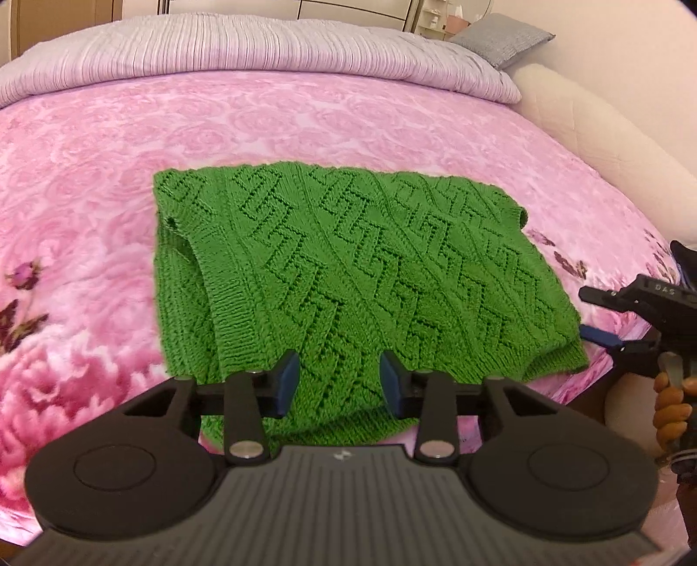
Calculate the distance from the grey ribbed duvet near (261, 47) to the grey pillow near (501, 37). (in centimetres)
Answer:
102.6cm or so.
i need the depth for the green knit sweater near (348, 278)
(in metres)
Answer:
About 0.231m from the camera.
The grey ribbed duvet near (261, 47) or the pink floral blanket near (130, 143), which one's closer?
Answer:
The pink floral blanket is nearer.
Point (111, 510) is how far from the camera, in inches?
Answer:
1.4in, roughly.
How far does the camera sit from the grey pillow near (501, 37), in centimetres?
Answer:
Its depth is about 97.8cm.
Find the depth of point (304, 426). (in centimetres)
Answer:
Roughly 15.7cm.
